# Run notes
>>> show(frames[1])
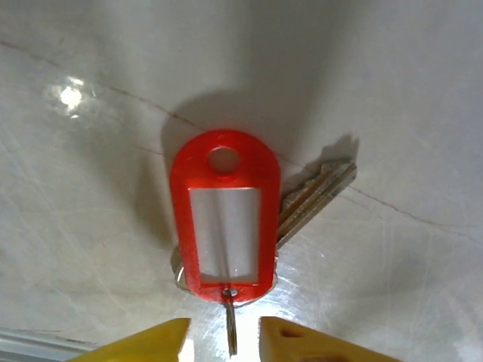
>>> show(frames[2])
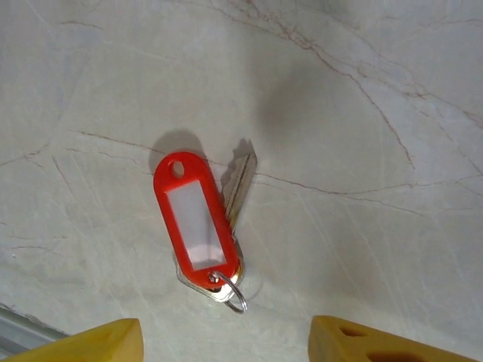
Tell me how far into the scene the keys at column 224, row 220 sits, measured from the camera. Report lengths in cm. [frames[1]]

7.3 cm

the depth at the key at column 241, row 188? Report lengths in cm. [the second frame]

11.1 cm

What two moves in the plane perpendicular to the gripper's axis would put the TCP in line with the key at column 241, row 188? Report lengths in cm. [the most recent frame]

Right 0.6 cm / up 2.9 cm

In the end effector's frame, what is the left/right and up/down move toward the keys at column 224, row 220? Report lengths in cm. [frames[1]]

Left 0.0 cm / up 3.8 cm

